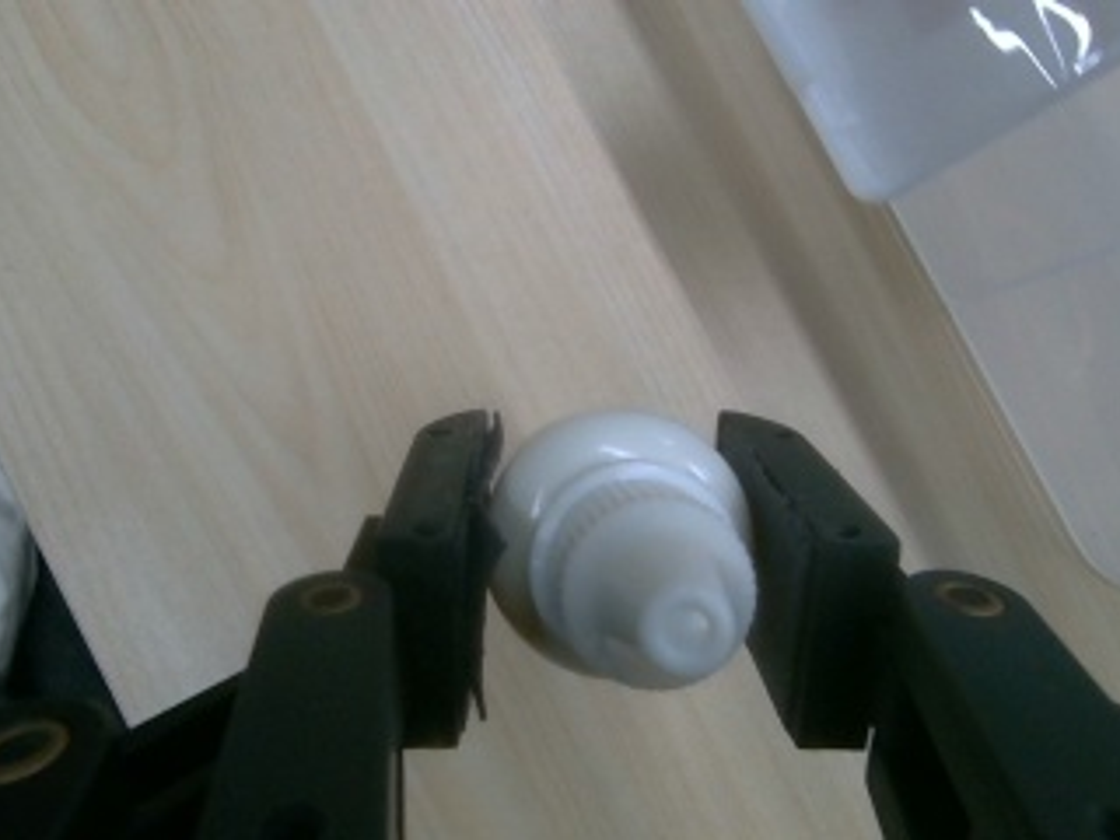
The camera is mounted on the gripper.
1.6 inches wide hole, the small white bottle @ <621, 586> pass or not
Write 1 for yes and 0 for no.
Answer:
1
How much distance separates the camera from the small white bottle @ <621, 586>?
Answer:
2.8 inches
